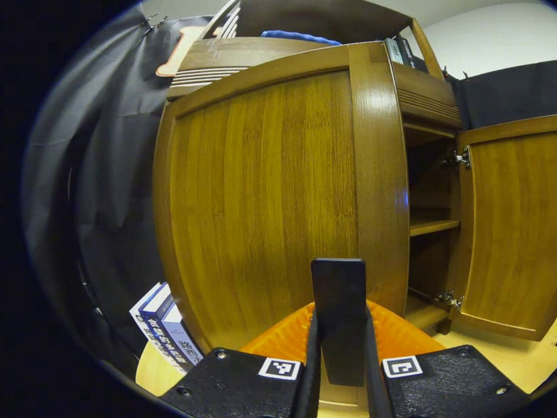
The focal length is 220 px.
- What's the depth to pixel 382,289 (millimeters)? A rough figure will do.
= 128
- Give the depth of pixel 281,214 relative to the camera. (in millimeters) A rough figure will do.
= 154
- Could you estimate how far pixel 351,233 is from the camera (millimeters)? A rough figure will do.
= 138
- Give me the direct distance from pixel 281,214 to pixel 312,140. (in millimeters) A rough figure will do.
= 62
- If you measured from the camera, how much farther would pixel 338,166 be than pixel 286,333 (millimeters)? A rough figure will do.
= 38
- whats closer to the camera pixel 312,140 or pixel 236,62
= pixel 312,140
- Distance of pixel 286,333 relative to pixel 338,166 (millimeters)? A rough figure will do.
= 121
